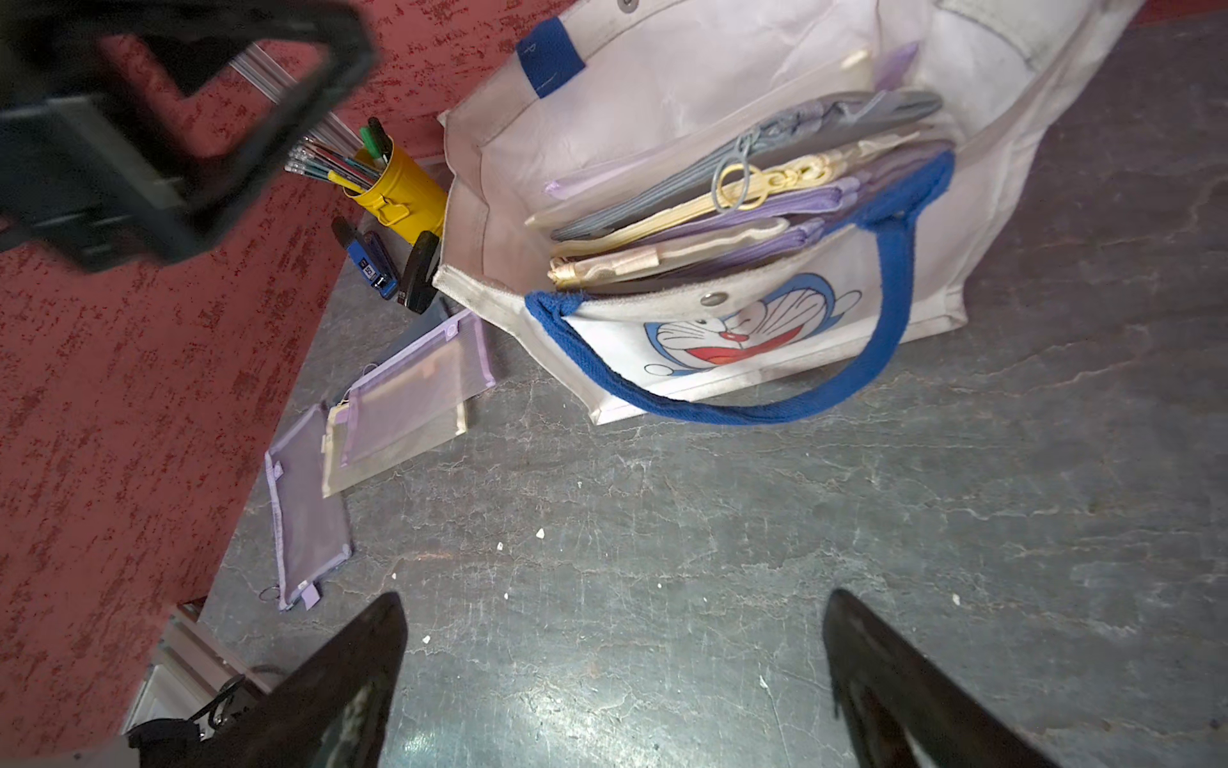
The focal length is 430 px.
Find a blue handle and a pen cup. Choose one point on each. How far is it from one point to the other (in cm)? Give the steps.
Blue handle: pixel (889, 214), depth: about 15.9 cm
Pen cup: pixel (407, 201), depth: about 57.7 cm
Gap in the image plane: about 40.5 cm
Depth gap = 57.7 - 15.9 = 41.8 cm
Straight-line distance = sqrt(gap in the image plane^2 + depth gap^2) = sqrt(40.5^2 + 41.8^2) = 58.2 cm
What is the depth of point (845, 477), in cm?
33.3
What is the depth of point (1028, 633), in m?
0.267
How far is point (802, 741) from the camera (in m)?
0.295
